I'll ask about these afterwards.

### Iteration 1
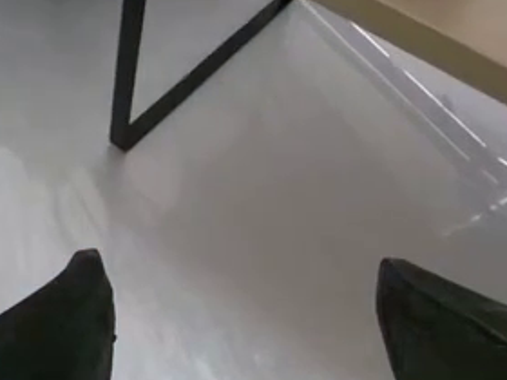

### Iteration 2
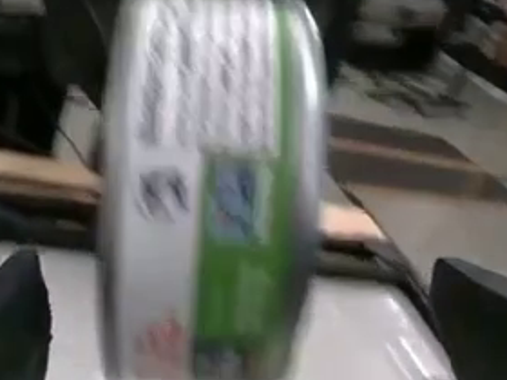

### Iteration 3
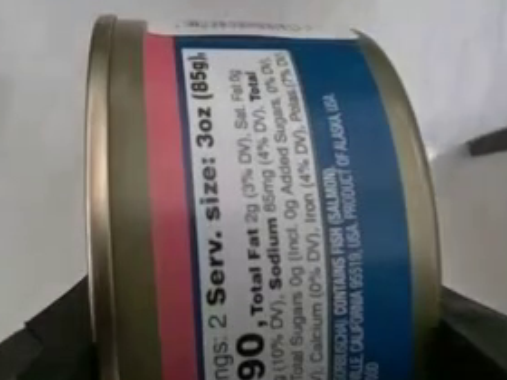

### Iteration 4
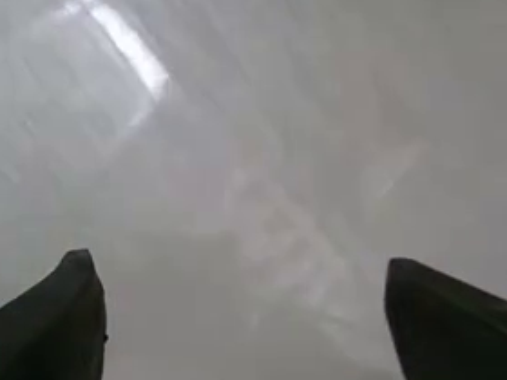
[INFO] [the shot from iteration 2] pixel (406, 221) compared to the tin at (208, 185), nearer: the tin at (208, 185)
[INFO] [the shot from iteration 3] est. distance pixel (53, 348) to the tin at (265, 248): 28mm
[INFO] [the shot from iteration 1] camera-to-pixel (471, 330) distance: 79mm
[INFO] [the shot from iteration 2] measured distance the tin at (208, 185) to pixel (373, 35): 140mm
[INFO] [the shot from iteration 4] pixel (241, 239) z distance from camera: 180mm
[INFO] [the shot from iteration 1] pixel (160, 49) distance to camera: 379mm
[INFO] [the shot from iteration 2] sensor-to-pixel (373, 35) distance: 216mm
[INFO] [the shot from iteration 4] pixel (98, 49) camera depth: 168mm
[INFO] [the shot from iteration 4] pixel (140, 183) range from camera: 171mm
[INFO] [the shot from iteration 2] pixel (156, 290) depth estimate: 98mm
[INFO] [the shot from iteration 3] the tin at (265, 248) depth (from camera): 74mm
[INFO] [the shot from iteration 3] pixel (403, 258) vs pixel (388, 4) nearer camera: pixel (403, 258)
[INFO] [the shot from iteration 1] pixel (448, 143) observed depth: 387mm
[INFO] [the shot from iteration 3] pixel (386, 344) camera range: 79mm
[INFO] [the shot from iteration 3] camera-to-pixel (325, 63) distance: 89mm
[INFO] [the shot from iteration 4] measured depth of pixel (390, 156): 197mm
